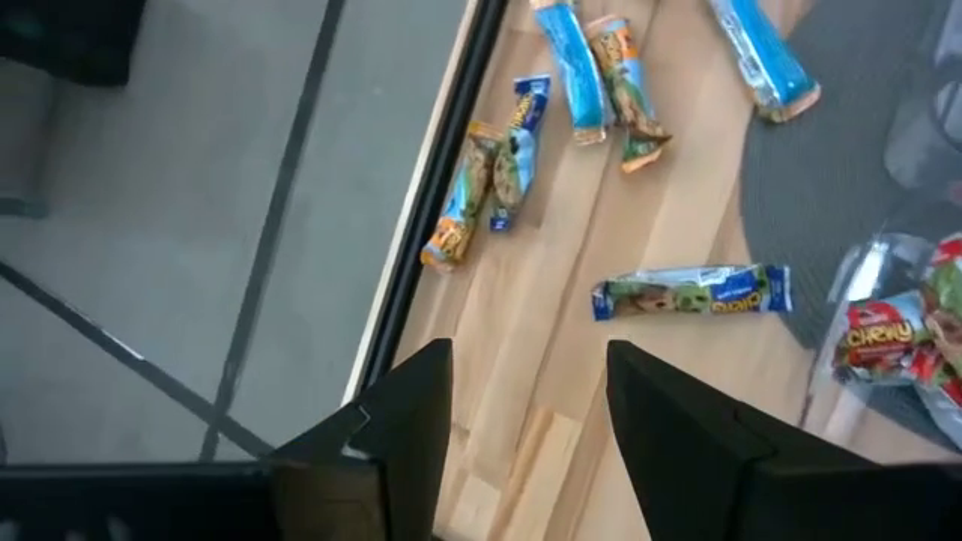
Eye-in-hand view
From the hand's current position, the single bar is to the right.
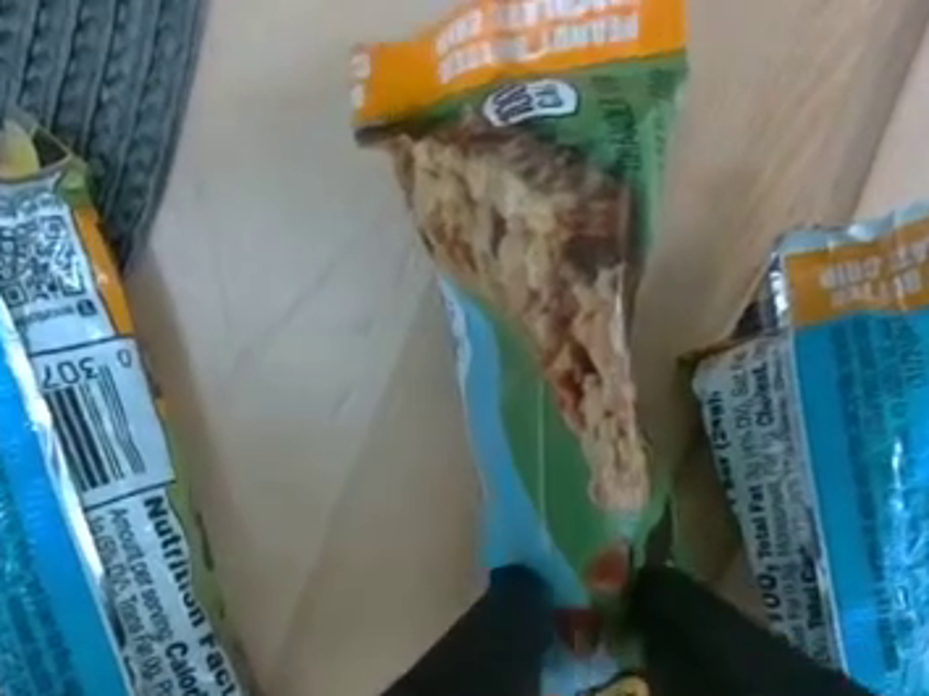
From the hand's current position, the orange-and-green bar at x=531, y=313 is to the left.
